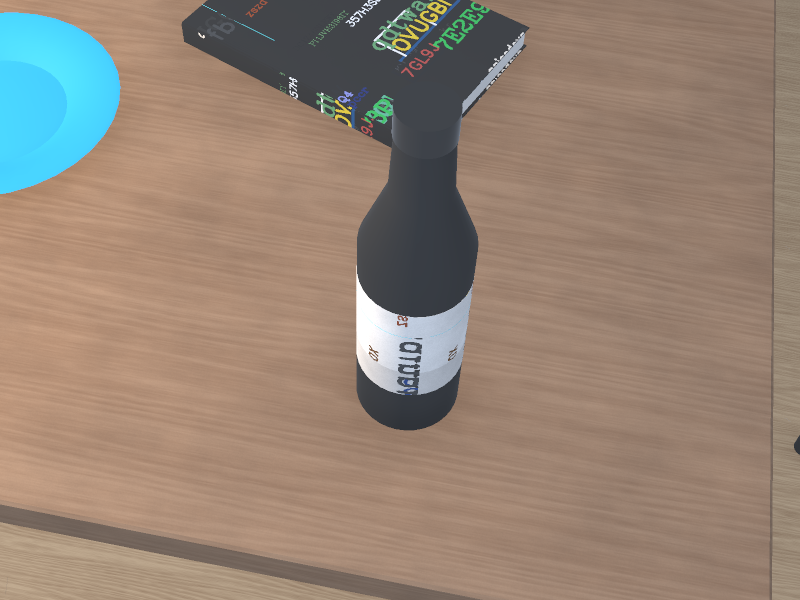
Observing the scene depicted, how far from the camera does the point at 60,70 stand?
81.8 cm

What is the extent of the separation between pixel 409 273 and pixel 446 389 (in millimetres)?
117

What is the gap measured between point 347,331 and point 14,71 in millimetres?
321

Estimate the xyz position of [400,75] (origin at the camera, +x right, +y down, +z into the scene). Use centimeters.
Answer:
(0.0, -15.6, 81.0)

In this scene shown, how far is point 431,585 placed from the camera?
615 mm

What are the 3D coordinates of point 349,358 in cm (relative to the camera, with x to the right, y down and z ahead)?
(-3.0, 3.5, 69.5)

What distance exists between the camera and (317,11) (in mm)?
845

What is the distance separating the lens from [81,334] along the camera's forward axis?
699 mm

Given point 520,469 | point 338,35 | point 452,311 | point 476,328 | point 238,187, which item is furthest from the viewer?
point 338,35

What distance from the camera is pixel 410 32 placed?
0.836 meters

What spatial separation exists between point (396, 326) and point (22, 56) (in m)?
0.405

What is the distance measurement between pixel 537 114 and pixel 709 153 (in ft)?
0.398

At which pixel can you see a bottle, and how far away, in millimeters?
[415,268], 549 millimeters

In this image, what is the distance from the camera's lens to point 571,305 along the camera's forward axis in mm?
723

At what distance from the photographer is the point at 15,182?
2.453 feet

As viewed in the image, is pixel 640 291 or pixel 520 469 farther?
pixel 640 291

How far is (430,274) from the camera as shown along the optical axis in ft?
1.809
